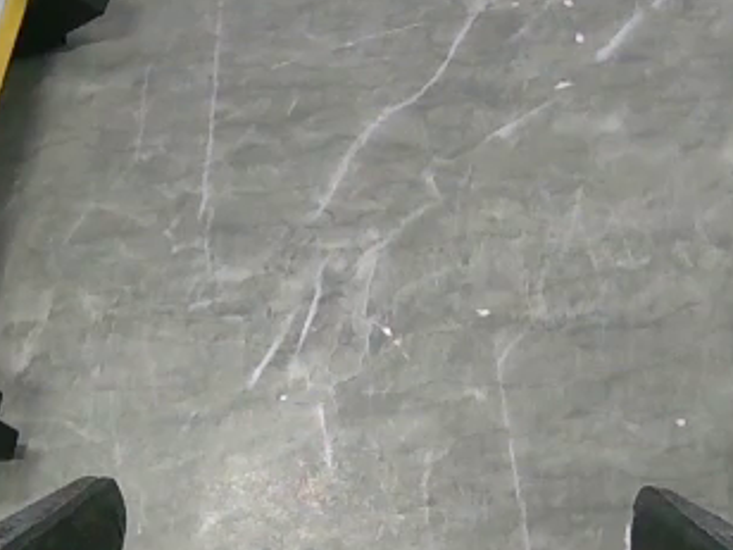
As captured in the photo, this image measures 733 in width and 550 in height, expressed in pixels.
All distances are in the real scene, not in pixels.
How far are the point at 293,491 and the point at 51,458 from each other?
6.6 centimetres

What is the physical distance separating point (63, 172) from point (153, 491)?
112 mm

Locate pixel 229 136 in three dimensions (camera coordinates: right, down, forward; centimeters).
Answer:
(-4.2, -4.2, 29.7)

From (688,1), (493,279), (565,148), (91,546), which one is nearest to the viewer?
(91,546)

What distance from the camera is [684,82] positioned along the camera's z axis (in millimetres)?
292

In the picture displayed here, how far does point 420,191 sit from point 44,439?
126 millimetres

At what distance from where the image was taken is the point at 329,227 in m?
0.275

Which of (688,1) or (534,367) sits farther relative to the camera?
(688,1)

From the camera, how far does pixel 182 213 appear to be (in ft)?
0.927

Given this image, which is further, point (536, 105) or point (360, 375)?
point (536, 105)

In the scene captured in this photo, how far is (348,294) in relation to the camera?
262 millimetres

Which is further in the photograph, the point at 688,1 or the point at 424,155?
the point at 688,1

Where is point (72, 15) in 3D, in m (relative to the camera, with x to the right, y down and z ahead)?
(-0.092, -0.081, 0.307)

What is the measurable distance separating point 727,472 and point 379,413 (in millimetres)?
88

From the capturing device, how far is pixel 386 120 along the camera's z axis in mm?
295

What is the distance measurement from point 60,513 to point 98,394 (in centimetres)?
13.2

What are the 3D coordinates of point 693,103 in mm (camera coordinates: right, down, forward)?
(99, -51, 287)

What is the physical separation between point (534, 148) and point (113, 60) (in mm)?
142

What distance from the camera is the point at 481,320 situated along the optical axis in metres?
0.253

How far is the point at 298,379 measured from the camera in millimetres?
249

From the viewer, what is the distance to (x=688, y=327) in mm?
246

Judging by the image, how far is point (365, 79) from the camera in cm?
30.4

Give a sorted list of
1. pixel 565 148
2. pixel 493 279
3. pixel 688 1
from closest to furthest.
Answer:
pixel 493 279
pixel 565 148
pixel 688 1
